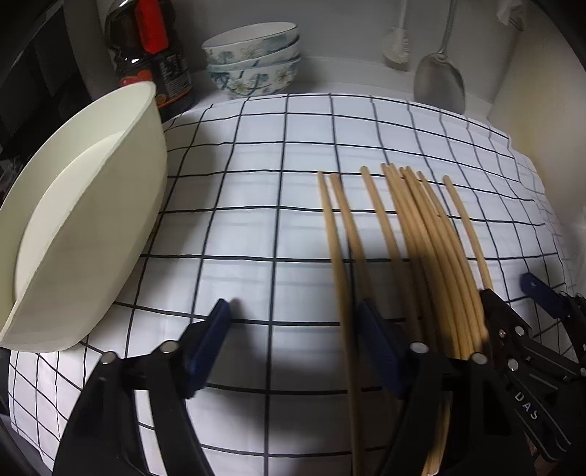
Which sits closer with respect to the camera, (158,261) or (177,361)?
(177,361)

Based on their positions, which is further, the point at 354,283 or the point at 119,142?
the point at 354,283

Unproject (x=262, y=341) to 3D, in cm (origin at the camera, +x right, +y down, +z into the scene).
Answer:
(-1.7, 5.6, 11.3)

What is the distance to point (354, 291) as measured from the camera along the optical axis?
0.13m

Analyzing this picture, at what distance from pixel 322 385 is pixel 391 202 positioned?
0.14 metres

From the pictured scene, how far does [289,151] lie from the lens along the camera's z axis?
191 mm

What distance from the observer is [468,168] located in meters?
0.19

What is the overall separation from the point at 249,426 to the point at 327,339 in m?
0.07

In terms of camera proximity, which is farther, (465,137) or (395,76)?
(395,76)

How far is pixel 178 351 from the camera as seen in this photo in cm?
6.7

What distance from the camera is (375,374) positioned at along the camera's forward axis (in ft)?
0.34

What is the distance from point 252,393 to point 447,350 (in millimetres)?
116

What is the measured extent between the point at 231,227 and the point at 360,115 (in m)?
0.18

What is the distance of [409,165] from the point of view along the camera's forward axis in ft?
0.61

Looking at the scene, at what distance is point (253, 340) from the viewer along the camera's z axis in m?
0.11

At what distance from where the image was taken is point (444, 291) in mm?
121

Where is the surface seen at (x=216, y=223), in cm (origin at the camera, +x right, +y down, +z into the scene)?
(-5.4, -1.1, 15.3)

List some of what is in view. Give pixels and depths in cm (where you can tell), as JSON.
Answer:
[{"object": "cream tub", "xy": [78, 227]}, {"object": "dark sauce bottle", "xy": [146, 50]}, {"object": "chopsticks", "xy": [416, 249], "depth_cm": 13.8}, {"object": "checked cloth", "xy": [239, 234], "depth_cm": 14.8}]
